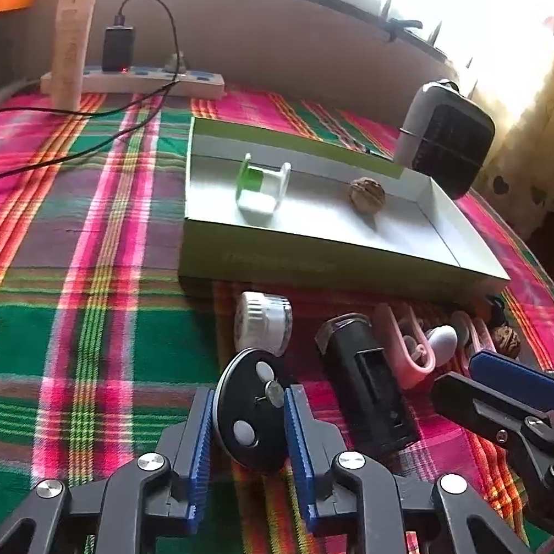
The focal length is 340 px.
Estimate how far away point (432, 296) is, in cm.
20.2
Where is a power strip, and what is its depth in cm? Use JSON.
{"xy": [140, 81], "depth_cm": 34.5}
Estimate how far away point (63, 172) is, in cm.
20.8
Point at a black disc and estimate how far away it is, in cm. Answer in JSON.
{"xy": [247, 403], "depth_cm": 11.0}
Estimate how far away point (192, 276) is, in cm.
16.8
